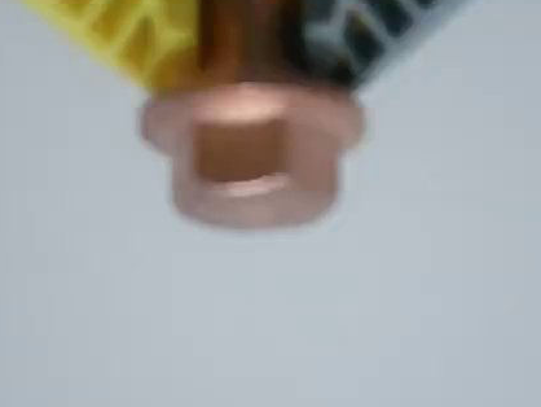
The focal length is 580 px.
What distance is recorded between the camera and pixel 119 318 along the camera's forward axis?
0.397 m

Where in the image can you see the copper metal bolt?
(251, 160)

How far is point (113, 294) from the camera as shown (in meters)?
0.398

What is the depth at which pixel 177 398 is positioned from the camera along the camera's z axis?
393 mm

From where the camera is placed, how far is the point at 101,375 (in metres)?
0.394

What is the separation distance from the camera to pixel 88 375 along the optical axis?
39.4 centimetres
